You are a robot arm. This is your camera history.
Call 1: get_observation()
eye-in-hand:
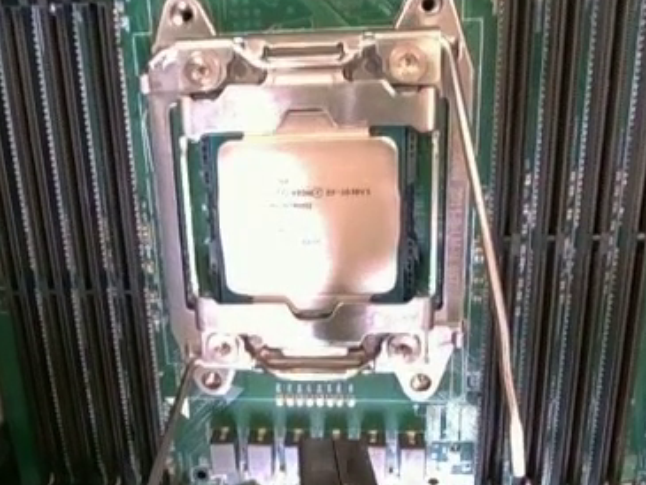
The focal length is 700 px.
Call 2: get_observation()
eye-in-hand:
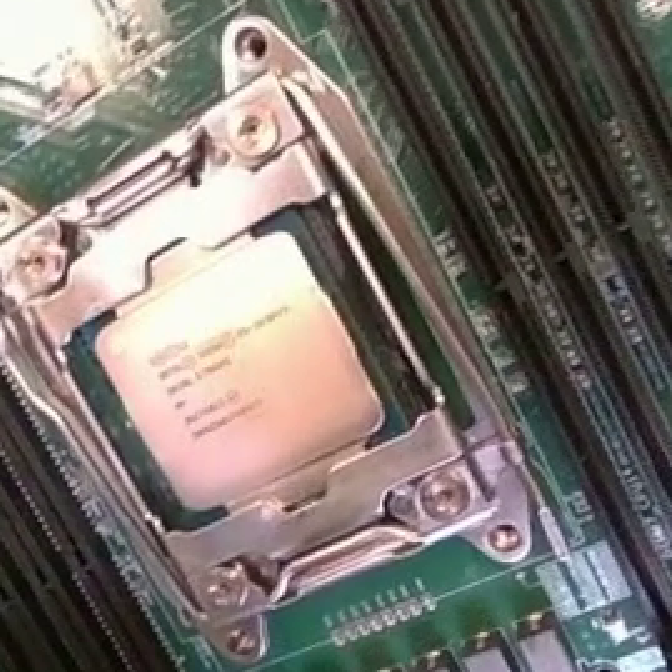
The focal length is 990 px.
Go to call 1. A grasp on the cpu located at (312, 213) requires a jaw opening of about 4 centimeters.
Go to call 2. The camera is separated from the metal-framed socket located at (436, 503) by 17 centimeters.
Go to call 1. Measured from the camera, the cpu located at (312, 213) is 17 centimeters away.
